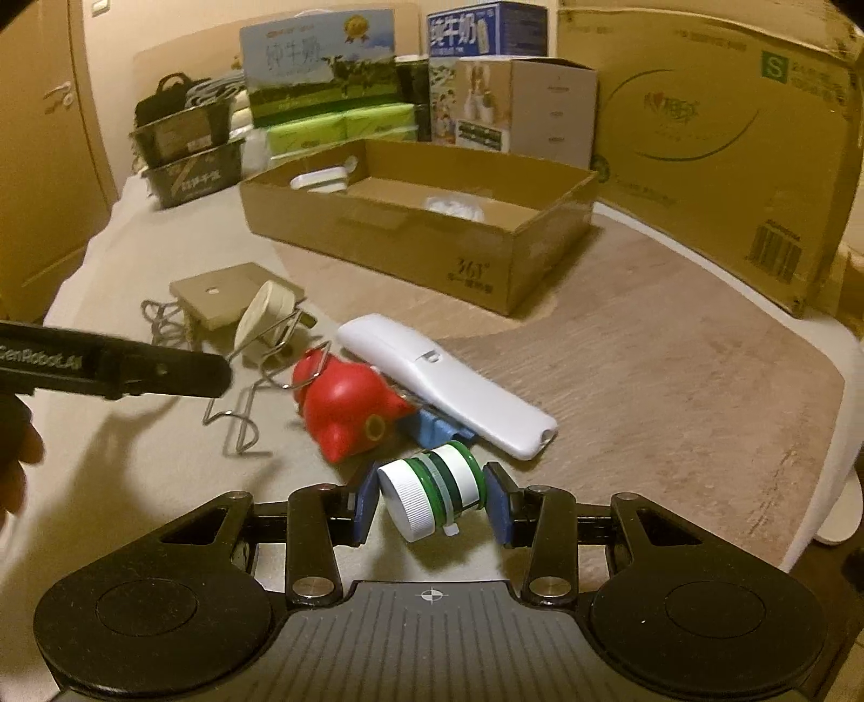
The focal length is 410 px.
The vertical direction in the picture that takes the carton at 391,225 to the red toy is down.
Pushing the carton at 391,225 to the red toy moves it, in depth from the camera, closer
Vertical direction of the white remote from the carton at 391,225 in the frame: down
